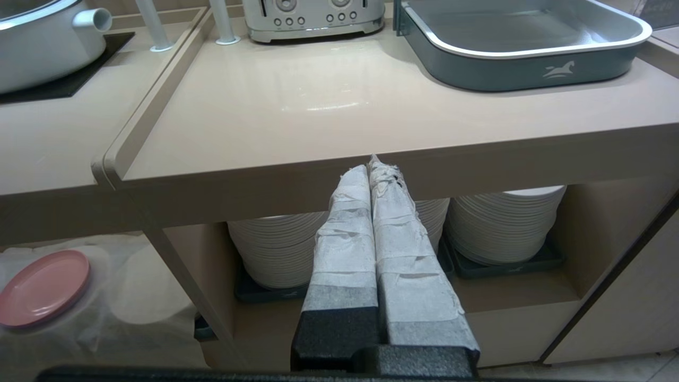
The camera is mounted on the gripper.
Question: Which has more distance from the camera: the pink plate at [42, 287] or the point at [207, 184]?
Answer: the pink plate at [42, 287]

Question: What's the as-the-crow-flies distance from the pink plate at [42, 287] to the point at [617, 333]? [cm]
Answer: 146.2 centimeters

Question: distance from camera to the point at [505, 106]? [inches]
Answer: 18.7 inches

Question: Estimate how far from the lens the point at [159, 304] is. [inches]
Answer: 29.2 inches

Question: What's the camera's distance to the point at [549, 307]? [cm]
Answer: 77.6 centimeters

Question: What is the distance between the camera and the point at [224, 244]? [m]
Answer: 0.749 meters

